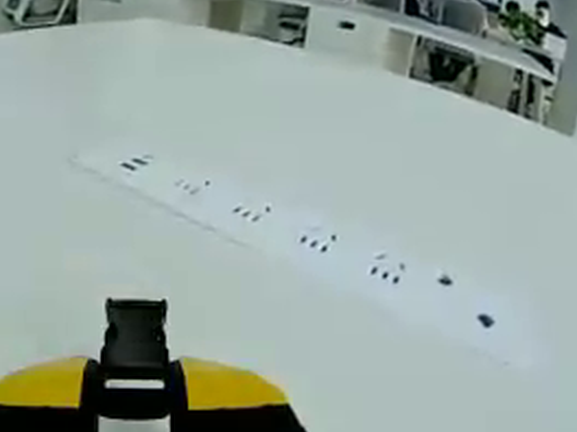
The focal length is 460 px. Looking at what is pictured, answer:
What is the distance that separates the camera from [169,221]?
24.0 cm

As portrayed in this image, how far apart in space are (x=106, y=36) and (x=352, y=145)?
1.538 feet

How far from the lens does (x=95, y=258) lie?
0.200 m

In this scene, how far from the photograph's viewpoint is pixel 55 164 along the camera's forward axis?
266mm

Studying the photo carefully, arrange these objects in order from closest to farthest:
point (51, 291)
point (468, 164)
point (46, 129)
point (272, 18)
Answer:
point (51, 291), point (46, 129), point (468, 164), point (272, 18)

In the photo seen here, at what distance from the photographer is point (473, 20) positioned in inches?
138.12

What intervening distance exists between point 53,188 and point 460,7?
13.351ft

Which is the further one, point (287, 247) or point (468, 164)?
point (468, 164)

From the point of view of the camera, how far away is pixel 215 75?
519 mm

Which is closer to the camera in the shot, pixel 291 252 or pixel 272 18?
pixel 291 252

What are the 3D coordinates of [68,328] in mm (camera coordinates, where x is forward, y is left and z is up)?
(160, 82, -46)

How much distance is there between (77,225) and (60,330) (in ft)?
0.246

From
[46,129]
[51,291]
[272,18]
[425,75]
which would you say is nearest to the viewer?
[51,291]

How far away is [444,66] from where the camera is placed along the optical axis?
4.102m

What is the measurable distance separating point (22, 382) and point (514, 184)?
0.428m

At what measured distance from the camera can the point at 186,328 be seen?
179mm

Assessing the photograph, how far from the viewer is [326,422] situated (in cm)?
15.5

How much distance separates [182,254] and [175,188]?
0.214 feet

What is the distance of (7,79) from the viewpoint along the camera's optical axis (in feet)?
1.295

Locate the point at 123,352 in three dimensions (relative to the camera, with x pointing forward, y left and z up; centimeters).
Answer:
(12.3, 4.5, -4.0)

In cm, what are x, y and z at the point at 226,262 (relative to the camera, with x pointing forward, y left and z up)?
(22.2, 3.0, -2.3)

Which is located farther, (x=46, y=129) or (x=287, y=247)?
(x=46, y=129)

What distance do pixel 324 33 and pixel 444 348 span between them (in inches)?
84.73
